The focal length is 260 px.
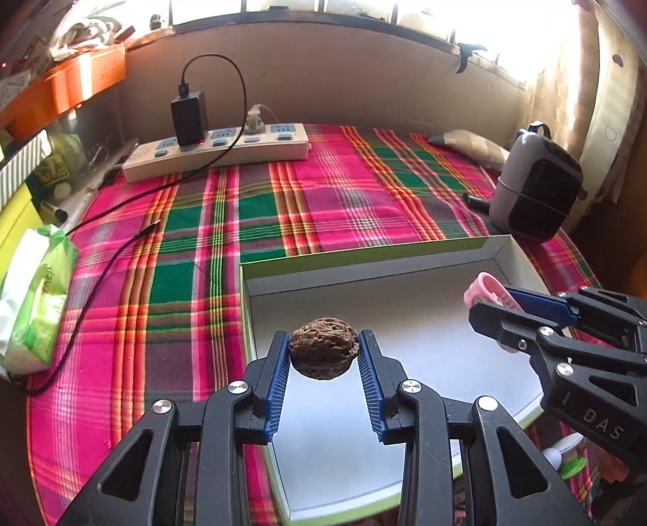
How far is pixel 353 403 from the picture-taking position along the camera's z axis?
5.32 inches

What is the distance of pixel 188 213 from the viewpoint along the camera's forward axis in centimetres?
23.0

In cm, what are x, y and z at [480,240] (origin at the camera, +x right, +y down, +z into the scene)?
(13.8, -2.1, 19.5)

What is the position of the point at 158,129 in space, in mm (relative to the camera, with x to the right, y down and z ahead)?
(-324, -266, 379)

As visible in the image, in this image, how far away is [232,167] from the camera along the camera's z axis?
289 mm

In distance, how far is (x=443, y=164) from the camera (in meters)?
0.37

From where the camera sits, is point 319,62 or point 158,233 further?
point 319,62

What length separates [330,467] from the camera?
10.9cm

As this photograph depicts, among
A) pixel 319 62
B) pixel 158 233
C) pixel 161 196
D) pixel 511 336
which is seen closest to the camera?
pixel 511 336

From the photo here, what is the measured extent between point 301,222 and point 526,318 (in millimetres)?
190

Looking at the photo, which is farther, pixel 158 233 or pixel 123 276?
pixel 158 233

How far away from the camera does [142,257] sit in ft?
0.62

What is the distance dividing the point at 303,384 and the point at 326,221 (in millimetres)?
146

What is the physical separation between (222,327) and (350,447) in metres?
0.11

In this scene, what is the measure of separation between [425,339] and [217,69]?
1.685 ft

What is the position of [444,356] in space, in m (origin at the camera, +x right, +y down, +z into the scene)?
(0.085, 0.065, 0.158)

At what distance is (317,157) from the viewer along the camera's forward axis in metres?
0.32

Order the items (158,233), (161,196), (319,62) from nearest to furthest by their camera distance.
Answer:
(158,233), (161,196), (319,62)

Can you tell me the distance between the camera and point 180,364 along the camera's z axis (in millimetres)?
138

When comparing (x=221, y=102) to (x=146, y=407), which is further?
(x=221, y=102)

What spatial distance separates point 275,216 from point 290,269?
88 mm

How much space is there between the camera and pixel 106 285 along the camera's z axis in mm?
164

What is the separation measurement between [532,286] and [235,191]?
1.024ft
